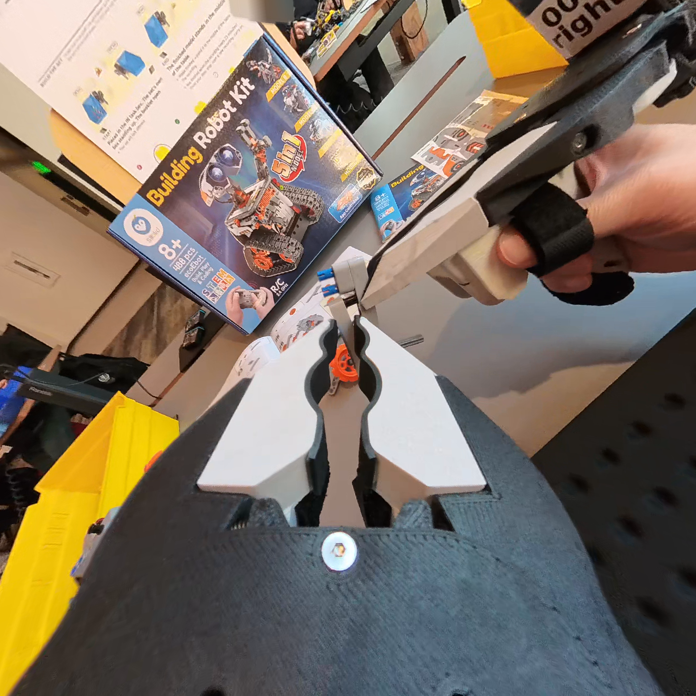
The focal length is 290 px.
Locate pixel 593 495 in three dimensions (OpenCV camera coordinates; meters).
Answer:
(0.130, 0.078, 0.154)

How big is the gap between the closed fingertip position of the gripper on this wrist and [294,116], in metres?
0.39

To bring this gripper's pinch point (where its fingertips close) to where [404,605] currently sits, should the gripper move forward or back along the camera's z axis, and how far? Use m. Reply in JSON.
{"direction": "back", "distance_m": 0.109}

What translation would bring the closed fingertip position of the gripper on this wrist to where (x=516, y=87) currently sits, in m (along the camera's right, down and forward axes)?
(0.225, -0.333, 0.236)

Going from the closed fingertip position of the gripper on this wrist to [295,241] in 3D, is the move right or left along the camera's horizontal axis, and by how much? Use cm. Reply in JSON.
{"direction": "left", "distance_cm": 7.8}

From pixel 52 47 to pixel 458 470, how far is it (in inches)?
25.76

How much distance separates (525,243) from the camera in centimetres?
12.7

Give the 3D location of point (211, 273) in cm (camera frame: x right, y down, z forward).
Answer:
(-19.5, -10.7, 41.9)

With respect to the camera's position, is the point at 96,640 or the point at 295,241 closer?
the point at 96,640

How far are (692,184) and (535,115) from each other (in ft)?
0.22

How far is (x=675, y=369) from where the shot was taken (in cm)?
15.9

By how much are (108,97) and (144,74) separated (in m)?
0.06

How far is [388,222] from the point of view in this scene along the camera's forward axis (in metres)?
0.41

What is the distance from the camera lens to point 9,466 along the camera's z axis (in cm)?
175.3

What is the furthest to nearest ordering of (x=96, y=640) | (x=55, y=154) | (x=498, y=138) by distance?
(x=55, y=154) > (x=498, y=138) > (x=96, y=640)

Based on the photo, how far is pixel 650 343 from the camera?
0.18m

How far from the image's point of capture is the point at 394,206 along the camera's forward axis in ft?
1.37

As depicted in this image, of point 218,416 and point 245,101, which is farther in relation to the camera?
point 245,101

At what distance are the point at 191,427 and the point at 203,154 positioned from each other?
17.09 inches

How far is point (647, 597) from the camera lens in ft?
0.42

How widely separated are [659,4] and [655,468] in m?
0.20

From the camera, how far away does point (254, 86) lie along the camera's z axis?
374 mm

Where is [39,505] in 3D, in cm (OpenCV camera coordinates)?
(-46.2, 23.5, 43.7)

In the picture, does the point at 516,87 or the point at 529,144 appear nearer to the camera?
the point at 529,144

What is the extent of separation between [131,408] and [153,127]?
41.1 centimetres

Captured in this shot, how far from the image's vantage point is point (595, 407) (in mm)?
173

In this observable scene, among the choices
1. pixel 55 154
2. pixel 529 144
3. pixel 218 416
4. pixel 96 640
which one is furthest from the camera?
pixel 55 154
